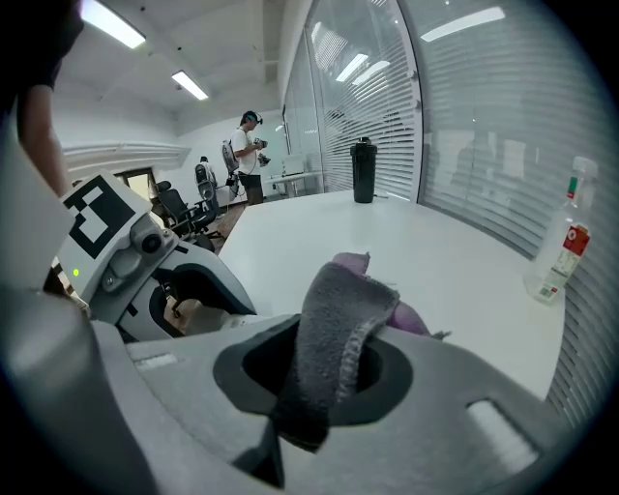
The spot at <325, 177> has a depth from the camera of 55 inches.
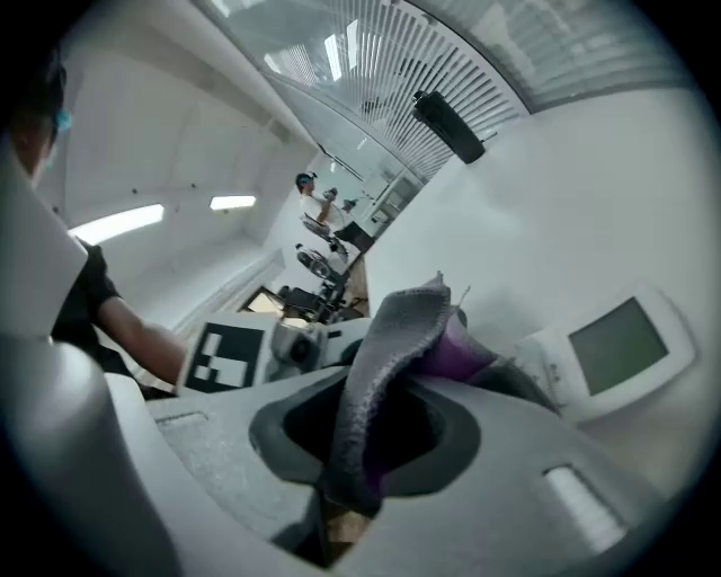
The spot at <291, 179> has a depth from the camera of 142 inches.
